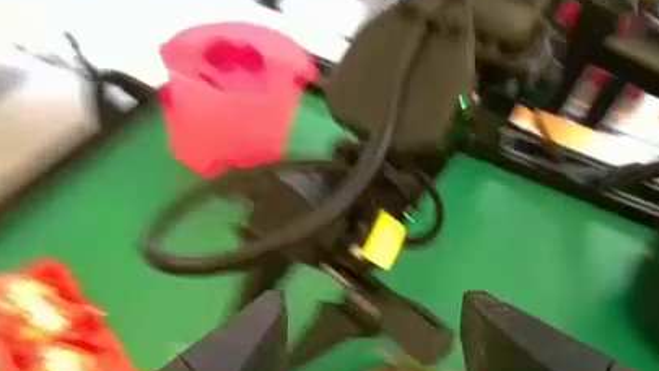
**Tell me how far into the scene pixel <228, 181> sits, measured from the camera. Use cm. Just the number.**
34.1

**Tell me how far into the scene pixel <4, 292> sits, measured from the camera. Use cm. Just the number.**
38.6

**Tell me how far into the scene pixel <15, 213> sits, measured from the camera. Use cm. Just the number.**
45.1

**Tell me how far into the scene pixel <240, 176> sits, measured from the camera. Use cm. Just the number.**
33.4

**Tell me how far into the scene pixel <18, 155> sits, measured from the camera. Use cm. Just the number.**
166.5

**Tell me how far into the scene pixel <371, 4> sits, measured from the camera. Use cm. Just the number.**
283.2

